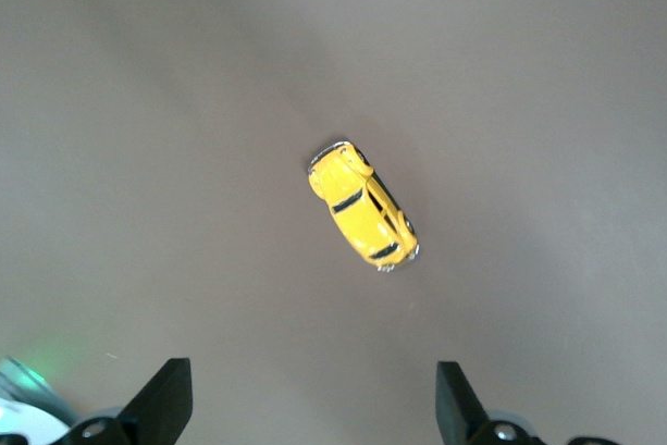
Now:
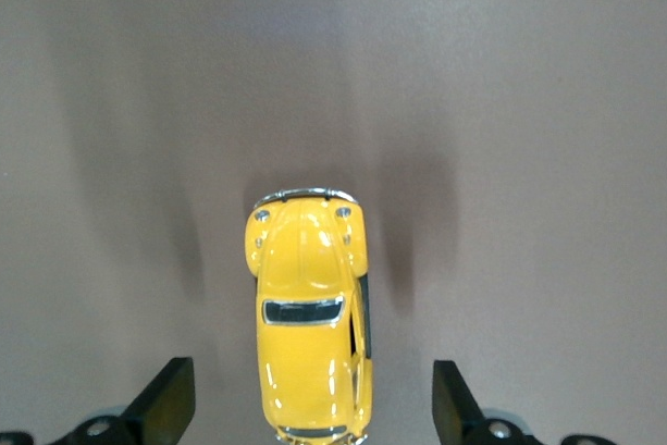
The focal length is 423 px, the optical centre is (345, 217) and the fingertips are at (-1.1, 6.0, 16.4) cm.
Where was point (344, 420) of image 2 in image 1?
[397, 240]
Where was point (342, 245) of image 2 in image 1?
[350, 165]
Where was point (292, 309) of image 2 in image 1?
[342, 204]
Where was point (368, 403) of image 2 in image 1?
[406, 229]
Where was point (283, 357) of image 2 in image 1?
[350, 225]
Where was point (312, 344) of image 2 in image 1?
[358, 213]
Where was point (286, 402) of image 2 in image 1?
[364, 242]
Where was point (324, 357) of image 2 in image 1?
[367, 216]
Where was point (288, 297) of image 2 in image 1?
[339, 200]
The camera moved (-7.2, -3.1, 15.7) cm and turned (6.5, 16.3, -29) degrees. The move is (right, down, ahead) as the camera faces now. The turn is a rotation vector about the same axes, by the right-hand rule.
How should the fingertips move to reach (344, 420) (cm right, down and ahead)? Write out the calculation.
In image 1: (397, 240)
Lens distortion: small
Without the rotation = (397, 240) rotated by (-6.5, -16.3, 29) degrees = (250, 280)
Shift in y = 280 − 420 = -140 px
Pixels from centre = 280 − 217 = 63 px
Depth = (focal length × move down − pixels from centre × move ahead) ÷ shift = (423 × (-3.1) − 63 × 15.7) ÷ (-140) = (-1311.3 − 989.1) ÷ (-140) = -2300.4 ÷ (-140) = 16.4 cm
Right of the camera = (x − centre x) × depth ÷ focal length = (344 − 345) × 16.4 ÷ 423 = 0.0 cm
Down from the camera = (y − centre y) × depth ÷ focal length = (420 − 217) × 16.4 ÷ 423 = 7.9 cm
Offset = (right, down, depth) − fingertips = (0.0, 7.9, 16.4) − (-1.1, 6.0, 16.4) = (1.1, 1.9, 0.0) cm
Between the fingers? no
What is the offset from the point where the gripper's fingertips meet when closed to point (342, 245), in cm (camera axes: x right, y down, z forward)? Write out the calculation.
In image 1: (350, 165)
Lens distortion: small
Without the rotation = (350, 165) rotated by (-6.5, -16.3, 29) degrees = (246, 189)
Shift in x = 246 − 342 = -96 px
Pixels from centre = 246 − 345 = -99 px
Depth = (focal length × move right − pixels from centre × move ahead) ÷ shift = (423 × (-7.2) − (-99) × 15.7) ÷ (-96) = (-3045.6 − (-1554.3)) ÷ (-96) = -1491.3 ÷ (-96) = 15.5 cm
Right of the camera = (x − centre x) × depth ÷ focal length = (342 − 345) × 15.5 ÷ 423 = -0.1 cm
Down from the camera = (y − centre y) × depth ÷ focal length = (245 − 217) × 15.5 ÷ 423 = 1.0 cm
Offset = (right, down, depth) − fingertips = (-0.1, 1.0, 15.5) − (-1.1, 6.0, 16.4) = (1.0, -5.0, -0.9) cm
Between the fingers? no
